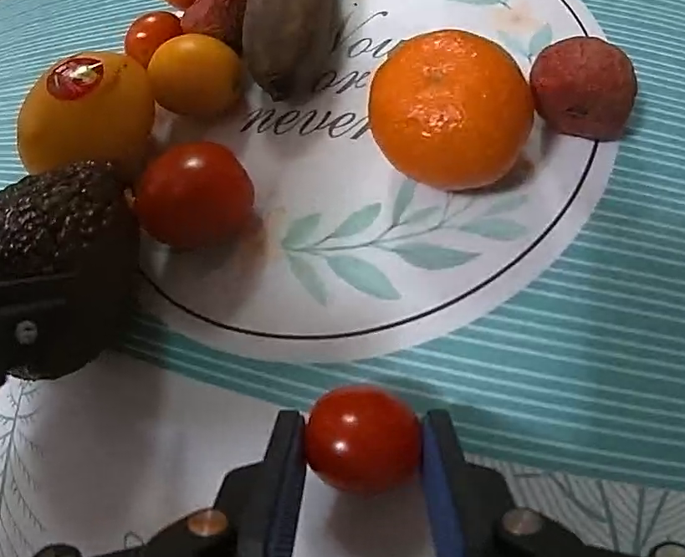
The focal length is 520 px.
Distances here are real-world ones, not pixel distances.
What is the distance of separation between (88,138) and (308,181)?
0.245 ft

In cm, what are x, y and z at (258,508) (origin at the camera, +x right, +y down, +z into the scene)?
(-1.5, 3.9, 7.9)

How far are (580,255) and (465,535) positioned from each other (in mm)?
88

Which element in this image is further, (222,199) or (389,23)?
(389,23)

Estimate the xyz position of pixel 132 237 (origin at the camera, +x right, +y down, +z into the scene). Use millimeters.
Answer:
(-63, -12, 144)

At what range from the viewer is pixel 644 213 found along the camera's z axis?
129mm

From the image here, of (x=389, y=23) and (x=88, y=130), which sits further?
(x=389, y=23)

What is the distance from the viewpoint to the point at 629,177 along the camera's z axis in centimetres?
13.4

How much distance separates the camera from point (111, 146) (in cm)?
15.4

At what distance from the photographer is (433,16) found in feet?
0.57

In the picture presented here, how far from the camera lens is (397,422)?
0.359 feet

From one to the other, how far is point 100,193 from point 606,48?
149 mm

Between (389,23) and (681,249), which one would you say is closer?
(681,249)

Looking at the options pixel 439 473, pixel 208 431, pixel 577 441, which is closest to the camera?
pixel 439 473

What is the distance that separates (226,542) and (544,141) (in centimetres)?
13.7

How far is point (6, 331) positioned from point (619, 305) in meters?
0.16

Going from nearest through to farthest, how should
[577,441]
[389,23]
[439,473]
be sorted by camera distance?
[439,473] → [577,441] → [389,23]

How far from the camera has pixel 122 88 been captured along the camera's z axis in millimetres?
151

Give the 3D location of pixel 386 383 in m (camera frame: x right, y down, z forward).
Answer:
(0.012, 0.028, 0.133)

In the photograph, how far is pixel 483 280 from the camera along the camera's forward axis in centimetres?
13.6

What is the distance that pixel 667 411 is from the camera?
11.1 centimetres

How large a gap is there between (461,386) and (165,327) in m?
0.09

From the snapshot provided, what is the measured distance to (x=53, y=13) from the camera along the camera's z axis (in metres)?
0.26
